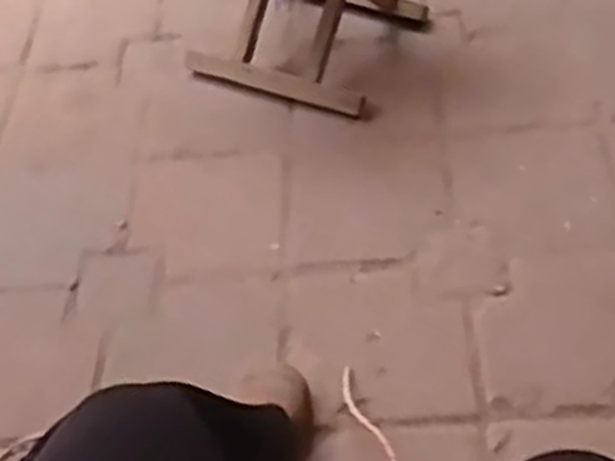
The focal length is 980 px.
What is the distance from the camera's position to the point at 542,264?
113.3 cm

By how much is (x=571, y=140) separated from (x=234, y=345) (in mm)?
515

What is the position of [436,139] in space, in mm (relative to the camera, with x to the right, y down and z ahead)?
(170, -122, 1287)

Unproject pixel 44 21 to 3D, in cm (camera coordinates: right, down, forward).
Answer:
(-42.7, -34.0, 156.6)

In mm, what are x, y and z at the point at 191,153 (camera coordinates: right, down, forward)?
(-159, -107, 1330)

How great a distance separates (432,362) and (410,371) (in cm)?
2.7

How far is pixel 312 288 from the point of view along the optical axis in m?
1.15

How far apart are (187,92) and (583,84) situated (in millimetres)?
560

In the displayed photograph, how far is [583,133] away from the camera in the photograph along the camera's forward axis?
1.27 meters

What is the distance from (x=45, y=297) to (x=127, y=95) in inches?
14.54

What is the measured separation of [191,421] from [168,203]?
737 millimetres

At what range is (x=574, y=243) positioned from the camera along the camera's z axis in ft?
3.77

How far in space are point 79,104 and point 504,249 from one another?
0.67 metres

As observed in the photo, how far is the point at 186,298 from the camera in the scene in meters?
1.16

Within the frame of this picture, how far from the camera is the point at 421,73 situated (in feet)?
4.55

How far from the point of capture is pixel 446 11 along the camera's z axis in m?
1.48

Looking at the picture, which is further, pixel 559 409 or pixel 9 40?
pixel 9 40

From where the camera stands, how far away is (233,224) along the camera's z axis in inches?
48.49

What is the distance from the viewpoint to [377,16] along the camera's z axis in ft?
4.88
